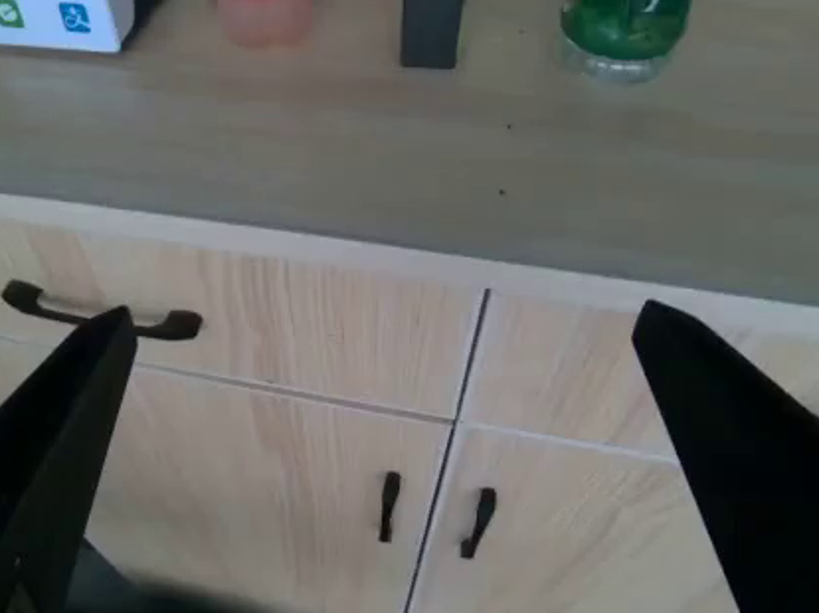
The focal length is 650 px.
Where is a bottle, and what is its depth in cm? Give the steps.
Location: (624, 28)
Edges: (564, 39), (679, 39)
Span in the image = 679 - 564 = 115 px
Real span ≈ 6.1 cm
Distance = focal length * real span / span in the image = 650 * 6.1 / 115 = 34.5 cm
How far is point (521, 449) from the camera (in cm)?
46.0
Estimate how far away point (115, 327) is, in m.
0.112
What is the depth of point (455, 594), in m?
0.820
